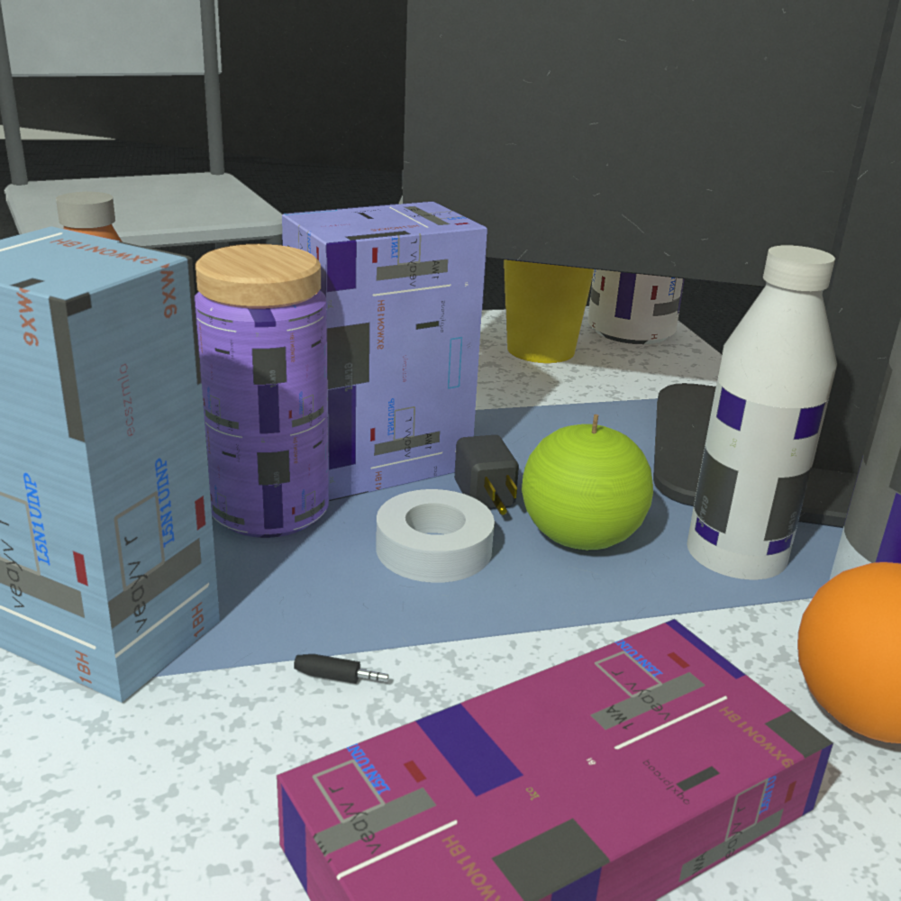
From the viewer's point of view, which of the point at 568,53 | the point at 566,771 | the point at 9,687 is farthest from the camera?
the point at 568,53

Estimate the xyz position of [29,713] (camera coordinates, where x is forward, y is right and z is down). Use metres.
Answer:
(0.404, -0.174, 0.108)

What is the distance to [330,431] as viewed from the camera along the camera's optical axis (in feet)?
1.78

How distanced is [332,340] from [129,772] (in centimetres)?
23.9

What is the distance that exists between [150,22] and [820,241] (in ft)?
5.41

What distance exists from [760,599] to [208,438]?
0.968ft

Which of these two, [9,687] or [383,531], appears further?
[383,531]

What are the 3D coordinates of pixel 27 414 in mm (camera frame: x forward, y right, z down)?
(362, -156, -13)

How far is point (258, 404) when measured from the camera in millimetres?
484

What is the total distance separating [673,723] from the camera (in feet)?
1.20

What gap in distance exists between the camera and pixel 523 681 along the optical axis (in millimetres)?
382

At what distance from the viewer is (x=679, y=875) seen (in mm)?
339

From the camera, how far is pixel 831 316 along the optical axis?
564 millimetres

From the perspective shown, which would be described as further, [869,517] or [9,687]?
[869,517]

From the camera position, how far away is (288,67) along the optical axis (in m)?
4.23

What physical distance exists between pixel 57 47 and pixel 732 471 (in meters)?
1.74

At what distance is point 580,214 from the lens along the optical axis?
594 mm
